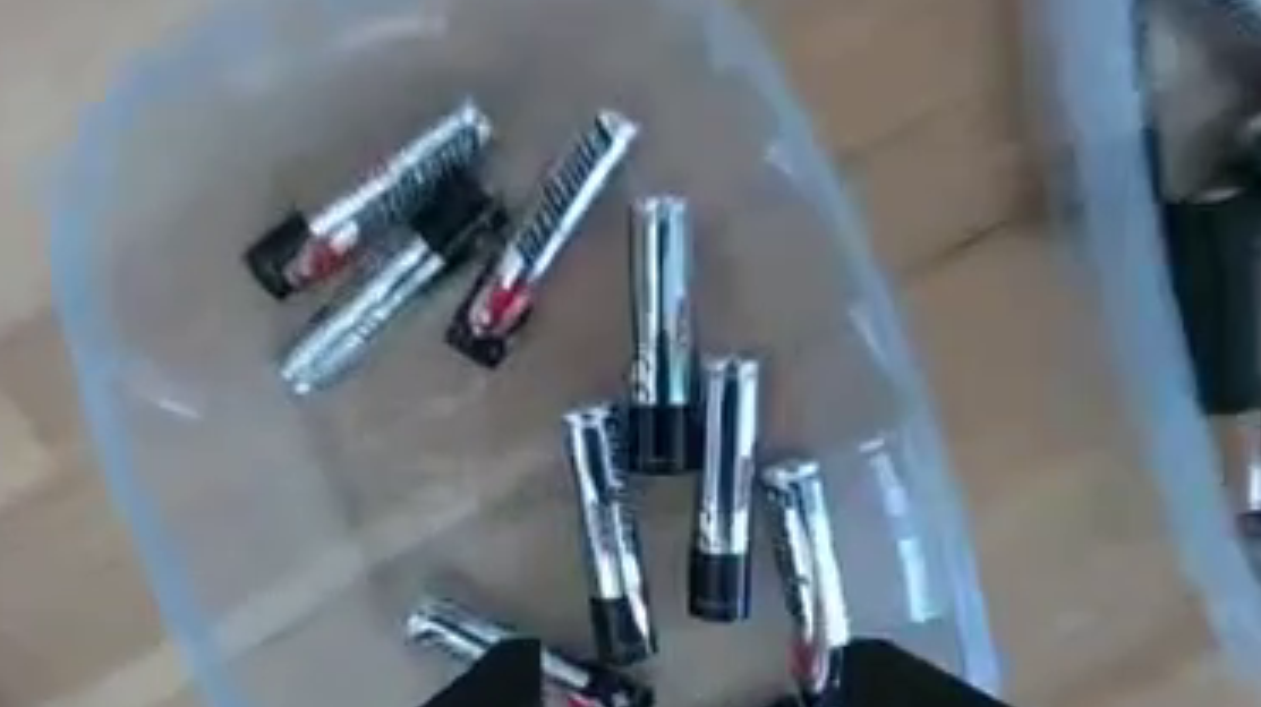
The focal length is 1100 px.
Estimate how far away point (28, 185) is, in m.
0.176
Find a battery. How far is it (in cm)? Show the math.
Pixel: (311, 243)
Opposite edges: (260, 278), (492, 124)
Size in the image = √((492 − 260)² + (278 − 124)²) = 278 px
Physical size ≈ 4.4 cm
Distance from the camera = focal length × physical size ÷ size in the image = 1100 × 4.4 ÷ 278 = 17.4 cm
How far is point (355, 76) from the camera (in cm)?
17.0
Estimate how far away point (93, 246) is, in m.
0.178
